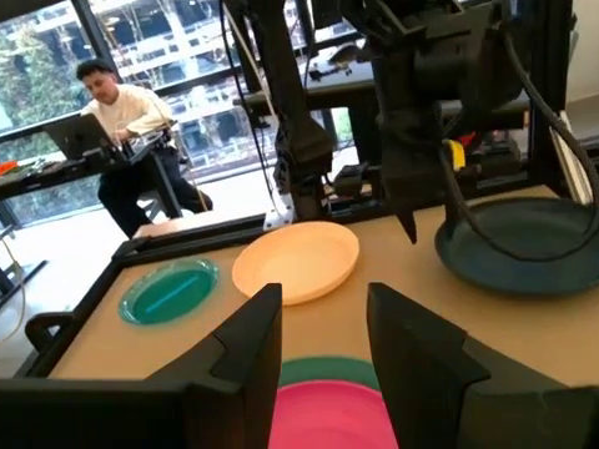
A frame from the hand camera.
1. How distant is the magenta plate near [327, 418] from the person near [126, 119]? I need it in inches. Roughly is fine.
Just about 94 inches.
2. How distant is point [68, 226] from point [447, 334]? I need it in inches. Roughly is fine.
Just about 151 inches.
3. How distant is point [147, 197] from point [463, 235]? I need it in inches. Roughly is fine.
Just about 88 inches.
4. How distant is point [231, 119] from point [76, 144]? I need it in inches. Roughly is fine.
Just about 54 inches.
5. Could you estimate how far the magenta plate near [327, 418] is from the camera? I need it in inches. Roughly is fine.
14 inches or so.
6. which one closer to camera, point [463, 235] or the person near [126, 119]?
The closer one is point [463, 235].
